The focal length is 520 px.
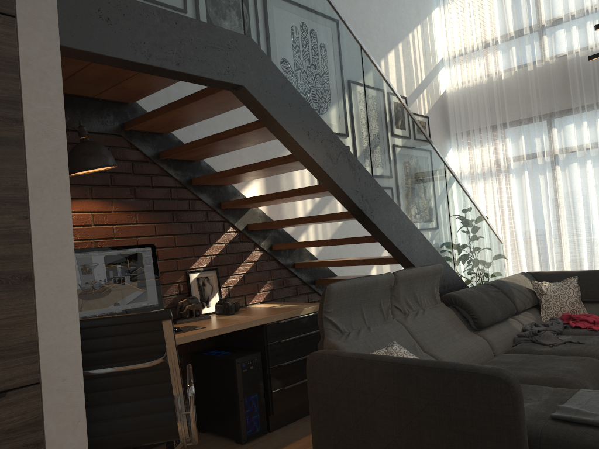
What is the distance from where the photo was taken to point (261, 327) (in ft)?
11.1

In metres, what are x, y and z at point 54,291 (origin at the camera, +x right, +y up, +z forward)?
(-0.78, -0.21, 1.65)

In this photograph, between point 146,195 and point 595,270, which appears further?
point 595,270

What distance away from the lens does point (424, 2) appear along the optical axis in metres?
6.71

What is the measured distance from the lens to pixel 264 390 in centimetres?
338

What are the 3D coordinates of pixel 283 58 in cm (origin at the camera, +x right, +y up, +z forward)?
(-9, 92, 287)

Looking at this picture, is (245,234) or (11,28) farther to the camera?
(245,234)

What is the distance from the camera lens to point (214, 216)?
3.88 metres

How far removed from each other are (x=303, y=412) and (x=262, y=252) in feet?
4.21

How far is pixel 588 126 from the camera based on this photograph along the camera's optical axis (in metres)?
5.69

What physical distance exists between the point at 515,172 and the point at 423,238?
3.09 meters

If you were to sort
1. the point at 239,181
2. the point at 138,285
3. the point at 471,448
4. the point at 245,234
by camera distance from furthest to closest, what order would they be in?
the point at 245,234 > the point at 239,181 > the point at 138,285 > the point at 471,448

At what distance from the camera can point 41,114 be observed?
1.67 meters

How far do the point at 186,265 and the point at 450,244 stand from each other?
2.07 meters

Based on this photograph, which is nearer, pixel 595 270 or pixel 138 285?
pixel 138 285

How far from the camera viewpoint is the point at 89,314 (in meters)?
2.93

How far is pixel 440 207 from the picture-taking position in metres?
4.07

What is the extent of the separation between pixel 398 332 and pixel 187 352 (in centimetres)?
150

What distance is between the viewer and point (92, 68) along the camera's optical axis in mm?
2709

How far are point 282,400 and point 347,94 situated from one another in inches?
79.7

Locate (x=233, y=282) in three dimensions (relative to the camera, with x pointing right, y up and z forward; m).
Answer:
(-0.50, -0.44, 3.96)

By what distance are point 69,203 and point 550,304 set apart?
3805 mm

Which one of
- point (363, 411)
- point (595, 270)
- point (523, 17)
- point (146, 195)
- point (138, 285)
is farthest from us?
point (523, 17)
